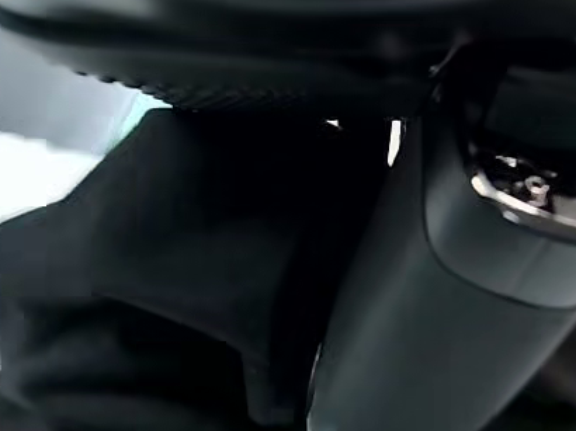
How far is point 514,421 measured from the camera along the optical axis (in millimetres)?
110

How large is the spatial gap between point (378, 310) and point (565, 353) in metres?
0.07

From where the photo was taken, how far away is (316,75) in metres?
0.06

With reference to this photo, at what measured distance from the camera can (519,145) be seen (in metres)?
0.06

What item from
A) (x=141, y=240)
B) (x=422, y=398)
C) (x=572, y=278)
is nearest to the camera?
(x=572, y=278)

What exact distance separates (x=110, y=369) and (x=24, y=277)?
0.03 metres

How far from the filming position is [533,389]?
0.356 feet

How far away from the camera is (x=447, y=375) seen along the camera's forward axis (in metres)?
0.07

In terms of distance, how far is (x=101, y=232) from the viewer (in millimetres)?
107

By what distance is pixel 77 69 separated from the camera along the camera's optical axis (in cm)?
7.2

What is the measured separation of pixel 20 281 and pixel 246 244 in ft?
0.20

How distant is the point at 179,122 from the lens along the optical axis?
0.10 m

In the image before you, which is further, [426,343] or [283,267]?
[283,267]

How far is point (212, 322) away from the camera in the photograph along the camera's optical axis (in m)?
0.10

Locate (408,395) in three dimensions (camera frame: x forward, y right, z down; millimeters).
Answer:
(80, 23, 34)

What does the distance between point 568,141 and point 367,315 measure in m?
0.04

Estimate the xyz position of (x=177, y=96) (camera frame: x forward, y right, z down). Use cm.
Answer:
(8.1, -2.0, -2.2)

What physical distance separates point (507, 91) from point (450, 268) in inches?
1.03

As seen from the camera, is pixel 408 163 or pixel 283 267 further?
pixel 283 267

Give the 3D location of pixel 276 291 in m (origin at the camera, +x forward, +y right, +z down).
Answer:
(0.095, -0.002, 0.017)

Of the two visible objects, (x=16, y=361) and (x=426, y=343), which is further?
(x=16, y=361)

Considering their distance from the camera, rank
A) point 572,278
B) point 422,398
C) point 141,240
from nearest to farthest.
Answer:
1. point 572,278
2. point 422,398
3. point 141,240

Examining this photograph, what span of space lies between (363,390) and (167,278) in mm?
49
